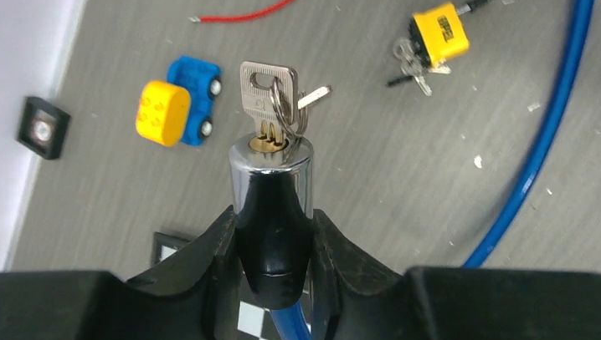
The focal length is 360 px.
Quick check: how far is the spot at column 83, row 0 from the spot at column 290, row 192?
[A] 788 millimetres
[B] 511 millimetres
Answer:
[B] 511 millimetres
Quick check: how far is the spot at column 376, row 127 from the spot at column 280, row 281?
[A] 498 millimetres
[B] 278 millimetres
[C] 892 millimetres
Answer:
[B] 278 millimetres
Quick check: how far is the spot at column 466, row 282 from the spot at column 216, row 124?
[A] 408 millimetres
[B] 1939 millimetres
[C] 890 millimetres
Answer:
[A] 408 millimetres
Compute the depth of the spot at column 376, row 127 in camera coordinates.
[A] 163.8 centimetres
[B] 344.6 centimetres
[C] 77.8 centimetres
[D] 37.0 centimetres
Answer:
[D] 37.0 centimetres
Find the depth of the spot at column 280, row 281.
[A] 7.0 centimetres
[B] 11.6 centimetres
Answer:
[B] 11.6 centimetres
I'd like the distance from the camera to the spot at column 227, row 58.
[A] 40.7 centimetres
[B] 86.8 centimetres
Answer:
[A] 40.7 centimetres
